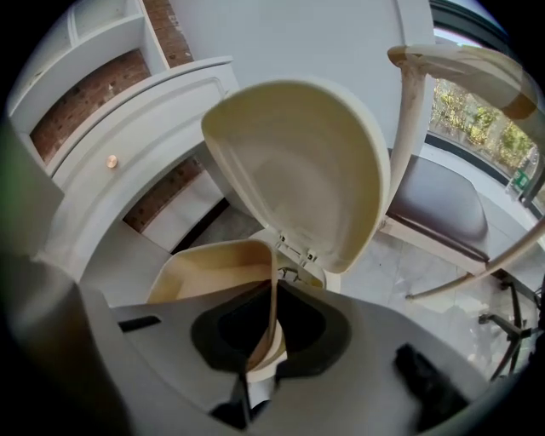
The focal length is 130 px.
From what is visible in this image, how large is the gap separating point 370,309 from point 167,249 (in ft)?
3.390

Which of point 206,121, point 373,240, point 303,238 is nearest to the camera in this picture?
point 206,121

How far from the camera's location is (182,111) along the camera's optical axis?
169 millimetres

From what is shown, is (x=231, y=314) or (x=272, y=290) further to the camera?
(x=272, y=290)

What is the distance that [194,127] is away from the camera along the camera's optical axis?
0.657ft

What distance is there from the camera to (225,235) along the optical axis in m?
0.856

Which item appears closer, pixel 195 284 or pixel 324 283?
pixel 195 284

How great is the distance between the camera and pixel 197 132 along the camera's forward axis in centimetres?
21.0

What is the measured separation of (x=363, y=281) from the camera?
1.504 feet

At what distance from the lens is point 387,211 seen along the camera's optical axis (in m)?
0.211

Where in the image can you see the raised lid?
(298, 170)

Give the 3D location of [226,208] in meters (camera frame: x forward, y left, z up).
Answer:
(1.015, 0.397, 0.072)

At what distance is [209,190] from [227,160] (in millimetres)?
842

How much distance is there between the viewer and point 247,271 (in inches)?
5.99

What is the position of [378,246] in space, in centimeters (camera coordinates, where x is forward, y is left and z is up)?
(52.3, -51.3, -14.6)

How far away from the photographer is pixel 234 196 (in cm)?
81.9

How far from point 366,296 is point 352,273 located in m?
0.119

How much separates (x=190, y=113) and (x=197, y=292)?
1.023 ft
